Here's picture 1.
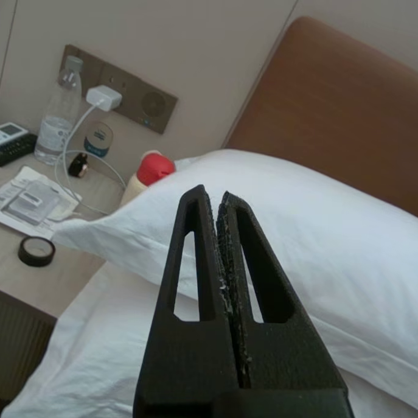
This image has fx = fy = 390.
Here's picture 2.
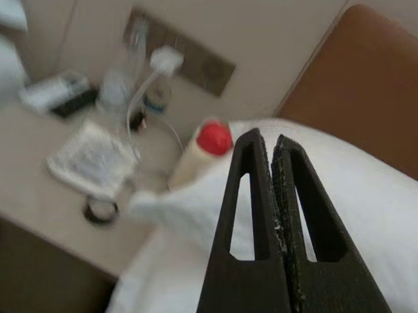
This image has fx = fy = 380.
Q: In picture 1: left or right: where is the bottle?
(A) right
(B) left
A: (B)
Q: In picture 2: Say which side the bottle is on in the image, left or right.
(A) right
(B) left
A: (B)
